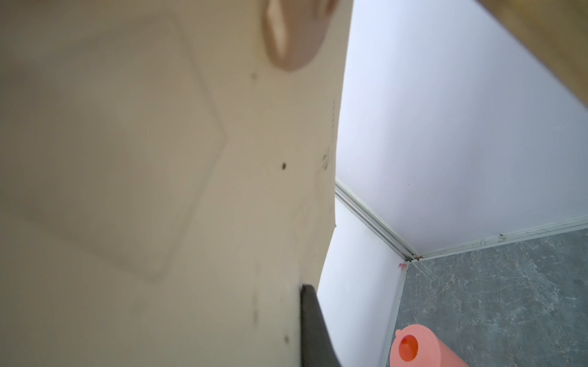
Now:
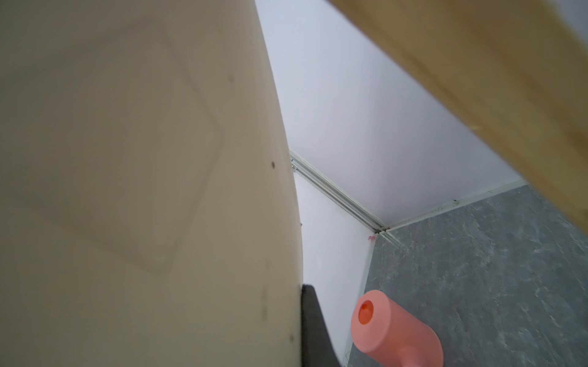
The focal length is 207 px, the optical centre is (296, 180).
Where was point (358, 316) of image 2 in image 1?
[398, 352]
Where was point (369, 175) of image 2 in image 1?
[407, 200]
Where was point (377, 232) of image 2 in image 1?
[408, 260]
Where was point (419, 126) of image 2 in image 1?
[468, 154]
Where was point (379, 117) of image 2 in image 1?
[424, 143]
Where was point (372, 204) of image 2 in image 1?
[406, 229]
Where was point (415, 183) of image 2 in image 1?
[457, 213]
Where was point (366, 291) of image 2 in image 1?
[400, 323]
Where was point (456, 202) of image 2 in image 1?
[502, 237]
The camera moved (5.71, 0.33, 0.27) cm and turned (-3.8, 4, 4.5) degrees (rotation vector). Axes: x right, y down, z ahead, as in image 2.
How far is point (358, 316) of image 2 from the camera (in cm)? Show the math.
Match in image 1: (398, 352)
Lens distortion: small, but non-square pixels can throw off triangulation
Depth by eye: about 38.5 cm
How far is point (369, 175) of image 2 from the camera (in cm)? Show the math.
Match in image 1: (407, 200)
Lens distortion: small
Without the rotation = (407, 200) rotated by (3.8, -4, -4.5) degrees = (389, 178)
Disparity in x = 389 - 369 = 20 px
Pixels from centre = 389 - 296 = 93 px
Depth = (focal length * move right - pixels from centre * move ahead) / disparity = (207 * 5.71 - 93 * 0.27) / 20 = (1181.97 - 25.11) / 20 = 1156.86 / 20 = 57.8 cm
